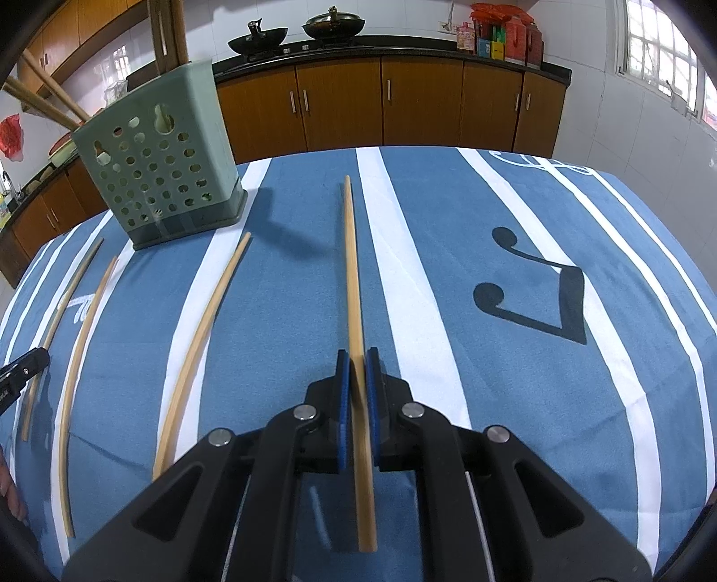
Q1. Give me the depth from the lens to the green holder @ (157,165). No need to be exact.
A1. 16 cm

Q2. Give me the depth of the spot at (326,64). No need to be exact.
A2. 89 cm

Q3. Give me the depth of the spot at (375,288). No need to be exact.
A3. 16 cm

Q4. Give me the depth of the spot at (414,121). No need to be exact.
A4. 116 cm

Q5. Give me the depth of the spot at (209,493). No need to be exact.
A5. 4 cm

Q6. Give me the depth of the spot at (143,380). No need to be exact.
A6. 12 cm

